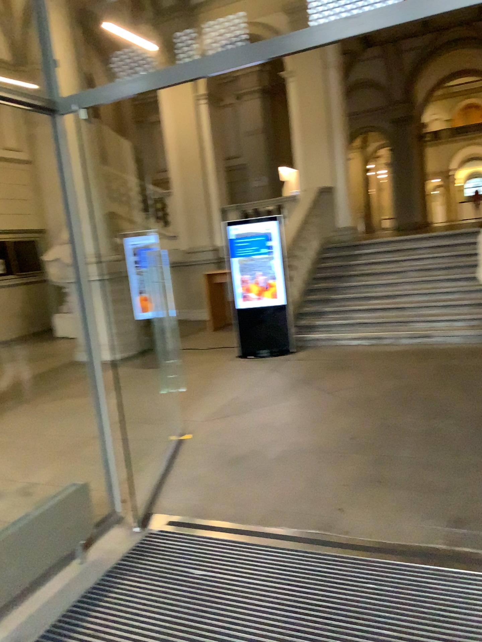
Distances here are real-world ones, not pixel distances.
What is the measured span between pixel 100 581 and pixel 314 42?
2.61m

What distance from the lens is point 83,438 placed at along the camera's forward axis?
14.7 feet

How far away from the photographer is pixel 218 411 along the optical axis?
490 centimetres

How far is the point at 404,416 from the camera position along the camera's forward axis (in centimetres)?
420

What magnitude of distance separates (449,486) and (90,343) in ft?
7.14

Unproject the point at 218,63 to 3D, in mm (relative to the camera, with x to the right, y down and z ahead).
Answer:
(-108, -1175, 2447)

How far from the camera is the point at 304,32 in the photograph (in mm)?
2285

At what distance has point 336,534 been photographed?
2.68 meters

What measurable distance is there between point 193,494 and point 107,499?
0.51 metres

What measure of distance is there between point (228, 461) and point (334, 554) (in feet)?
4.34

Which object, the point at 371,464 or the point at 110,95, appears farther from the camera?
the point at 371,464

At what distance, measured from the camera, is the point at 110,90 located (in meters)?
2.70

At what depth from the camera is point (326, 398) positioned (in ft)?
16.0

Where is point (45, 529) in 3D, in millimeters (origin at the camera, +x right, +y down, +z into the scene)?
(-906, 968, 2461)

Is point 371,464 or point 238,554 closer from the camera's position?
point 238,554

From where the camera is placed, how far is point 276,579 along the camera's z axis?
238cm

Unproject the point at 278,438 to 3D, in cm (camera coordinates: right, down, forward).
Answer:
(28, 91, 406)

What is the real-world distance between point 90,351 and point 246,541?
1305 millimetres

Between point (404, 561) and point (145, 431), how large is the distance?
8.64ft

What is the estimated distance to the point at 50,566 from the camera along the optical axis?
8.35 ft
